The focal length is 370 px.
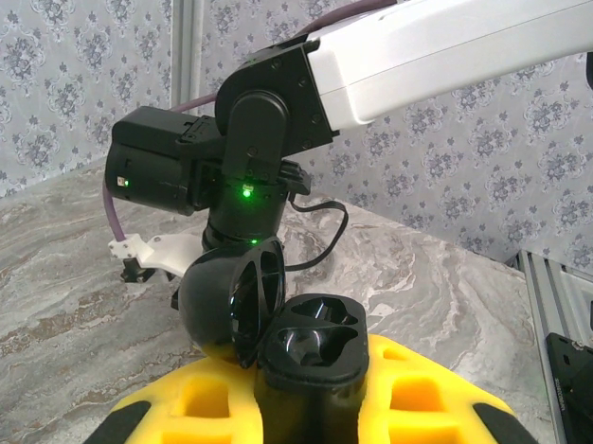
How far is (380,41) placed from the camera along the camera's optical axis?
18.6 cm

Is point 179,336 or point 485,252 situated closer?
point 179,336

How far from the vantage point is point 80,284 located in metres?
0.406

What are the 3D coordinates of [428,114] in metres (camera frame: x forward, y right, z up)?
(0.646, 0.231, 0.188)

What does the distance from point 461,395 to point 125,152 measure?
9.04 inches

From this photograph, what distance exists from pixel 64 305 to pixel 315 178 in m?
0.524

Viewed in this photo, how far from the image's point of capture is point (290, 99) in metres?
0.201

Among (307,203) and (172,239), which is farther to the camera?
(307,203)

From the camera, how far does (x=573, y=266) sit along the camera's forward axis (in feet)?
2.148

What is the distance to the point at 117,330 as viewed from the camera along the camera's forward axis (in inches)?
14.54

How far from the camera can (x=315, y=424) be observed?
0.070 metres

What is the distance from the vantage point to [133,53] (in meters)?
0.639

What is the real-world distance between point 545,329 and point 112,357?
0.539 metres

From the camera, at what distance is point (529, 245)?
0.671m

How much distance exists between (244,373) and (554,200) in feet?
2.315

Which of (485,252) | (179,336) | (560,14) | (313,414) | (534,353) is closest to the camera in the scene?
(313,414)

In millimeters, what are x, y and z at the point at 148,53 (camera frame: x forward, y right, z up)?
(672, -270, 306)
